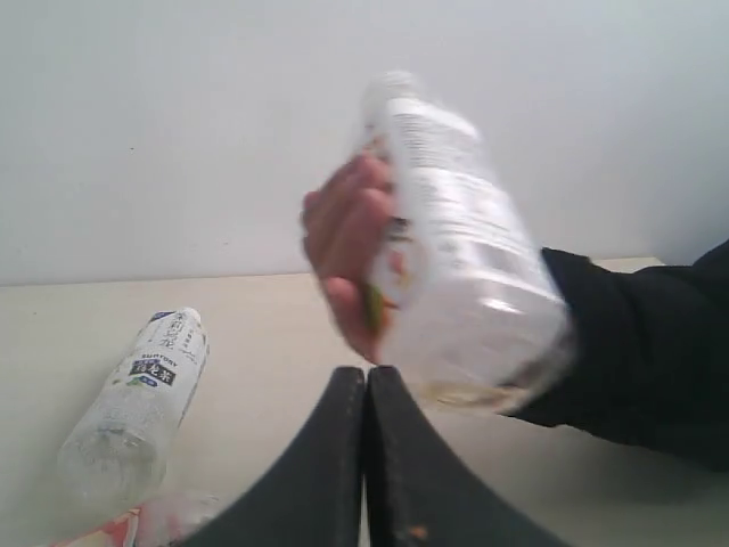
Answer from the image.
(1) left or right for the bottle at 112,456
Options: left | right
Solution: left
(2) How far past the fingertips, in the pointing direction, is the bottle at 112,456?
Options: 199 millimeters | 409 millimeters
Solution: 199 millimeters
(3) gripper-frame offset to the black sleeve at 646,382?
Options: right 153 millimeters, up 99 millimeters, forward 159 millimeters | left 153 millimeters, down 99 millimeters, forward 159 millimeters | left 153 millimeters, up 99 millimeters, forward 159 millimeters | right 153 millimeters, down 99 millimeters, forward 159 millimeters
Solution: right 153 millimeters, down 99 millimeters, forward 159 millimeters
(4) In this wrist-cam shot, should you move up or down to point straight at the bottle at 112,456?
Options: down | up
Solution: down
